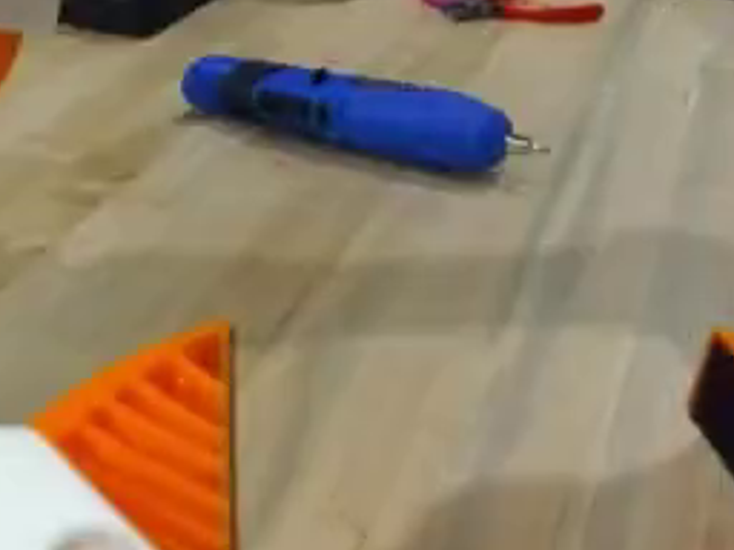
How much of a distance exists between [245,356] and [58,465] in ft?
1.021

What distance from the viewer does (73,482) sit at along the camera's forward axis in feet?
0.482

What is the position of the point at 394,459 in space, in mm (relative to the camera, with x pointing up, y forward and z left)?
(-73, 415, -10)

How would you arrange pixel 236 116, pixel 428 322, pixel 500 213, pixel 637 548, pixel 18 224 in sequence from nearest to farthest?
1. pixel 637 548
2. pixel 428 322
3. pixel 18 224
4. pixel 500 213
5. pixel 236 116

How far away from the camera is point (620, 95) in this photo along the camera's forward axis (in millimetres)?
740

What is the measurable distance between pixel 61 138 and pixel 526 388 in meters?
0.332

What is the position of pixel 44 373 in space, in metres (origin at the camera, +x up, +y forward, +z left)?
(-0.043, 0.437, 0.139)

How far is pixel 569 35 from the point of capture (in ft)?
2.734

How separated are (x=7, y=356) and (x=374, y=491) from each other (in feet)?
0.569

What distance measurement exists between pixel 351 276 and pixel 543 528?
0.174 meters

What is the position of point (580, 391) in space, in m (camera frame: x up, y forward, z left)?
(-0.050, 0.464, -0.090)

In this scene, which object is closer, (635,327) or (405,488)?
(405,488)

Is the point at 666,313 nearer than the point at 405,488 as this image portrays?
No

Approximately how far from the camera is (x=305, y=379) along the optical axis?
17.76 inches

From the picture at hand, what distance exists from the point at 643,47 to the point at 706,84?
0.076 m

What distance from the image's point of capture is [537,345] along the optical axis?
1.599ft

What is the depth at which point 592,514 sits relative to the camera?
401 mm

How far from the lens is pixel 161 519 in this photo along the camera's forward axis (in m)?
0.162

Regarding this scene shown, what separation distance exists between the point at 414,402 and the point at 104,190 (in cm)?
23.4

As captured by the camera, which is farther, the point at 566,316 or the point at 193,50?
the point at 193,50

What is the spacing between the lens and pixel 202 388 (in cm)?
17.4

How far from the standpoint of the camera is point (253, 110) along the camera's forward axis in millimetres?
642

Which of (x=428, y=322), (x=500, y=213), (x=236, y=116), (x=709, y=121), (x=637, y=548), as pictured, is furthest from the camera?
(x=709, y=121)
